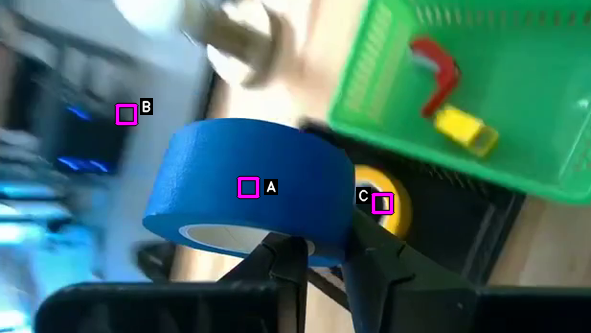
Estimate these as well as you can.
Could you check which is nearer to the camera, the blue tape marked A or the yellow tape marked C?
That's the blue tape.
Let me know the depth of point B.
It's roughly 279.2 centimetres from the lens.
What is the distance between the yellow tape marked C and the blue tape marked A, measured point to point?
Around 17.8 centimetres.
